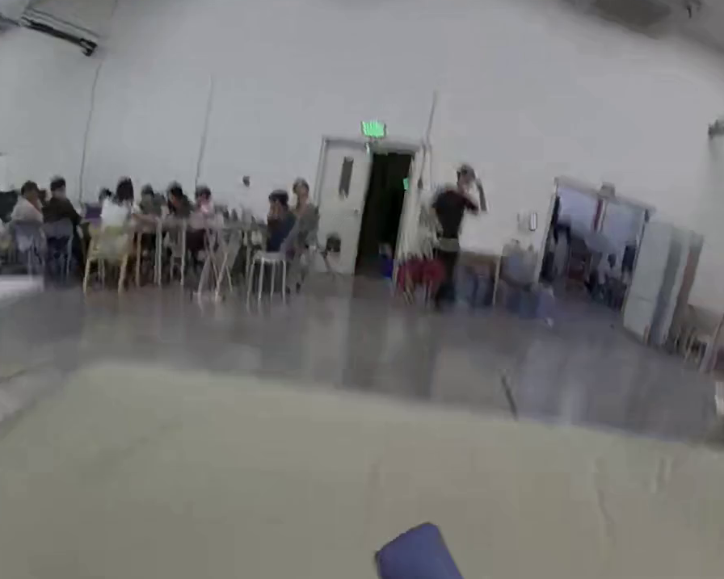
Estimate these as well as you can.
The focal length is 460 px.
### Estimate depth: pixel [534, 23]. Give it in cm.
647.8 cm

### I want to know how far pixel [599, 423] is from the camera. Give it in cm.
254.9 cm

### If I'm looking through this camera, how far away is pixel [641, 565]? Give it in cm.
53.0 cm

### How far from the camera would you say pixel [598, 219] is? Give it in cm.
736.9 cm

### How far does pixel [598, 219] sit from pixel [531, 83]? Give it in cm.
263.4 cm

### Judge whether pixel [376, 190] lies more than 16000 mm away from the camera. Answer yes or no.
no

